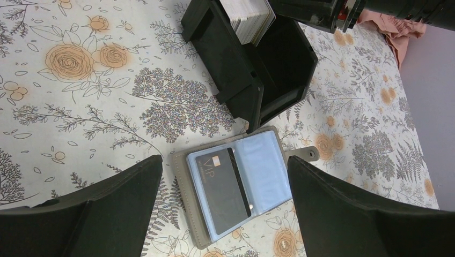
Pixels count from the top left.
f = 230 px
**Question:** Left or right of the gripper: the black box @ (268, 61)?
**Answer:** Right

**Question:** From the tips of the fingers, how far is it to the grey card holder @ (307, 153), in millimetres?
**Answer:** 205 mm

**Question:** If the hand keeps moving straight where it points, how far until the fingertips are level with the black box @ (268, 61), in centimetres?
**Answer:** 21 cm

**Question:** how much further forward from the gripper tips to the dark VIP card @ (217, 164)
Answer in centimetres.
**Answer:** 6 cm

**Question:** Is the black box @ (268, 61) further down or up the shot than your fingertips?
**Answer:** Up

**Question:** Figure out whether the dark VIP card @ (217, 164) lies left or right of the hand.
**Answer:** Left

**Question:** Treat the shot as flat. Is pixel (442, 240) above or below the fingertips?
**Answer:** Below

